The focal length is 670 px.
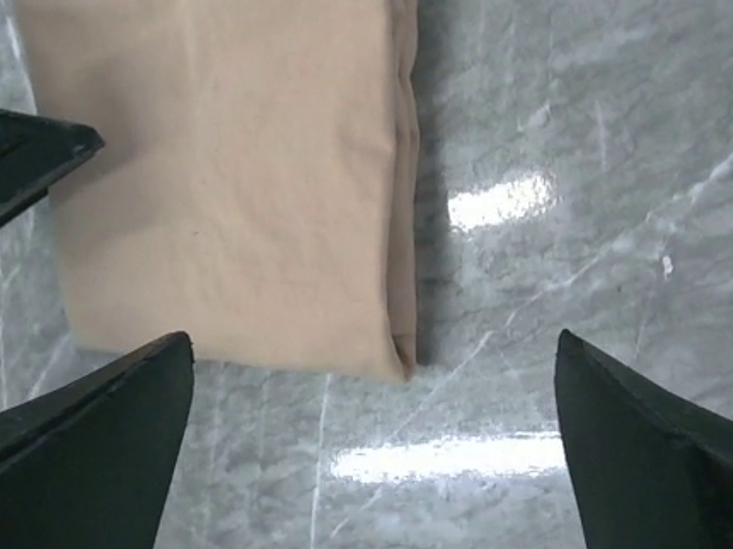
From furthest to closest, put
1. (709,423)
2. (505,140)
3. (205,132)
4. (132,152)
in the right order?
(132,152) → (205,132) → (505,140) → (709,423)

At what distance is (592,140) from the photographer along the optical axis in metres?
0.280

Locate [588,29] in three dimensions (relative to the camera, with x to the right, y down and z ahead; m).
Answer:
(0.094, -0.103, 0.277)

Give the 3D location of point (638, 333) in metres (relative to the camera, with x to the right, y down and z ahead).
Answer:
(0.115, 0.025, 0.278)

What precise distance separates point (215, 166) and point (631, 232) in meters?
0.205

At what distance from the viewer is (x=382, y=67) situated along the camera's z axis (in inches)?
11.53

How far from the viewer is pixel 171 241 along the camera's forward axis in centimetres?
36.9

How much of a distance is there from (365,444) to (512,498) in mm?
81

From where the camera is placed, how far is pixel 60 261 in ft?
1.360

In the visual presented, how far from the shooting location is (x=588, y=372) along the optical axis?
0.121 metres

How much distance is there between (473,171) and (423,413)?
12.1 centimetres

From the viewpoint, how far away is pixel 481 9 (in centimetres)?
30.0

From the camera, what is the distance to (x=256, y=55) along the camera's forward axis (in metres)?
0.328

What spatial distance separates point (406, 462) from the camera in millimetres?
340

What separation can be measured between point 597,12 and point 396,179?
0.362 feet

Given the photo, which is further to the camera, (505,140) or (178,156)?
(178,156)

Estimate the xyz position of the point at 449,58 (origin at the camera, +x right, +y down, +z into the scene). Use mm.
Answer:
(39, -100, 309)

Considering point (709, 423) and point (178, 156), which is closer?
point (709, 423)

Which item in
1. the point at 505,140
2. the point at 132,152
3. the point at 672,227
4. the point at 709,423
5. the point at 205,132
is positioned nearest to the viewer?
the point at 709,423

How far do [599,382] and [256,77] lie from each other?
0.857ft

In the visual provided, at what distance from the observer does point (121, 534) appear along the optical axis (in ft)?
0.374

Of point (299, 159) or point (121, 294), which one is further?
point (121, 294)

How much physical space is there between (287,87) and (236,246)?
3.24 inches
